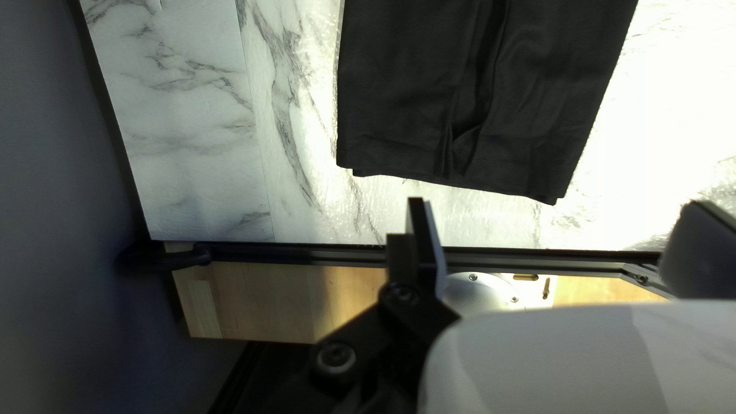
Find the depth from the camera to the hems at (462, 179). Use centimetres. 43.0
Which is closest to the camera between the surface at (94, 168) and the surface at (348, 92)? surface at (348, 92)
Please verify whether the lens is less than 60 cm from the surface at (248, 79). Yes.
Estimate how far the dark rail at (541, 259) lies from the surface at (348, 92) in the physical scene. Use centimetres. 26.7
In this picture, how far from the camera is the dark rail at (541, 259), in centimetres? 45.6
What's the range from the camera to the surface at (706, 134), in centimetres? 39.1
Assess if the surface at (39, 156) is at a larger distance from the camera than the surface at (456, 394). Yes.
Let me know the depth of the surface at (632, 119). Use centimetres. 39.5
